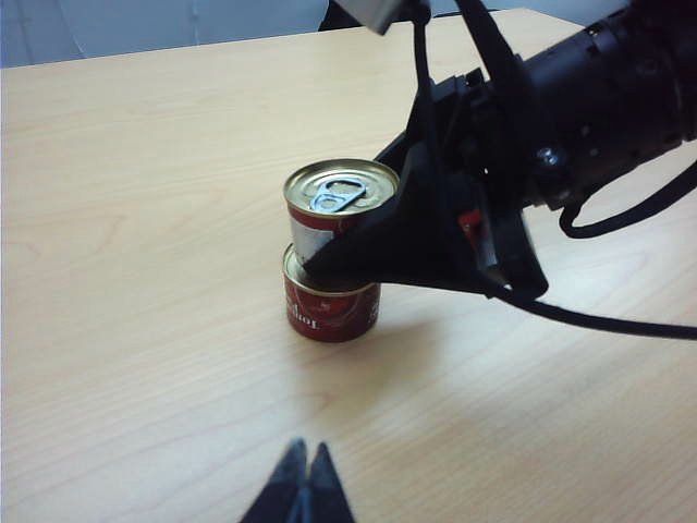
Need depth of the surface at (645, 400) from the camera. About 24.7 centimeters from the camera.
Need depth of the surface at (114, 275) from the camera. About 30.7 centimeters from the camera.
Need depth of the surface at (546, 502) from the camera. About 20.5 centimeters from the camera.
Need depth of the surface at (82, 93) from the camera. About 53.6 centimeters from the camera.
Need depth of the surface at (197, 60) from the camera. About 63.5 centimeters from the camera.
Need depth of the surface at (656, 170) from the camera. About 43.9 centimeters from the camera.
